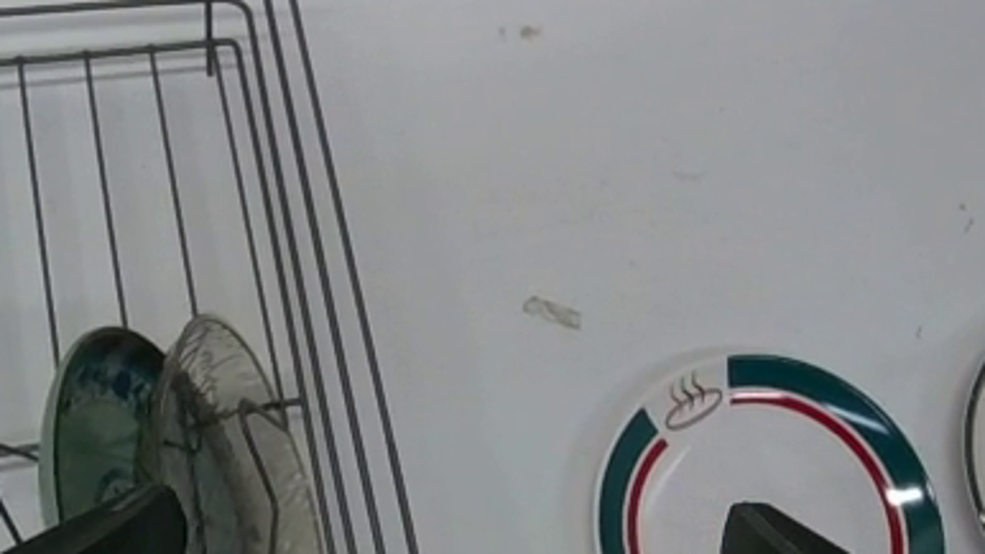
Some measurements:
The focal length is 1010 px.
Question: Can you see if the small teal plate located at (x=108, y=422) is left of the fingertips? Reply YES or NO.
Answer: YES

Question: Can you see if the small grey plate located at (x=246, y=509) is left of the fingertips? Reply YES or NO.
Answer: YES

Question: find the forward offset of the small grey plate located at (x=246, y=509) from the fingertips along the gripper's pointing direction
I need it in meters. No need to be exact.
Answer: 0.16

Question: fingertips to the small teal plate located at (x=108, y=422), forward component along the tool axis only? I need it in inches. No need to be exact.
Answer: 5

